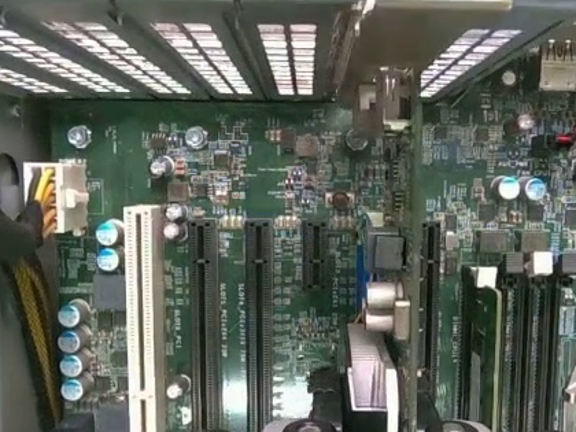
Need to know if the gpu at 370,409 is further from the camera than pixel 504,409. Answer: no
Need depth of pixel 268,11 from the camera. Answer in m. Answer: 0.097 m from the camera.
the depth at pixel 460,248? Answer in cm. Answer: Pixel 460,248 sits about 19.7 cm away.
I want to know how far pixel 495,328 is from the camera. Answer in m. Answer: That's 0.167 m.
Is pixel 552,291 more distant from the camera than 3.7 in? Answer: yes
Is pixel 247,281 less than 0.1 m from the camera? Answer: no
